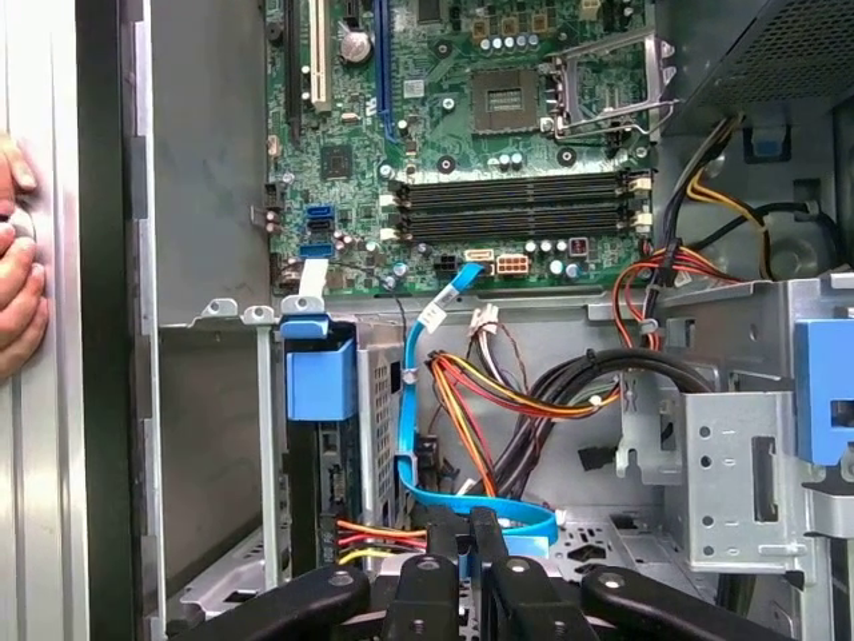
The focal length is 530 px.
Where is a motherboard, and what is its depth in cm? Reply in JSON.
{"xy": [449, 134], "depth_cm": 33.9}
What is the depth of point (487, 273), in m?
0.327
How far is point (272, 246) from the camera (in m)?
0.355
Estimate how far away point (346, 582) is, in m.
0.105
